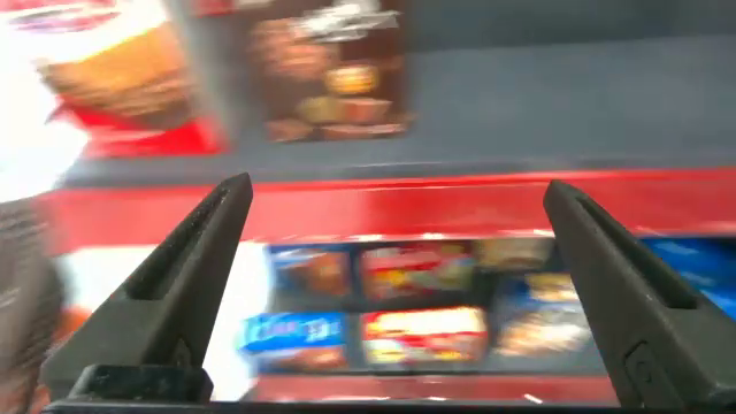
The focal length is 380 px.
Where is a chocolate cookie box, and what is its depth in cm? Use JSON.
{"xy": [323, 45], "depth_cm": 18.5}
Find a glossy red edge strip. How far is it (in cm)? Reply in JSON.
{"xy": [665, 201], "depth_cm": 21.1}
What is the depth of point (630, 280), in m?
0.084
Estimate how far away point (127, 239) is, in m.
0.227
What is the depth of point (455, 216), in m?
0.219
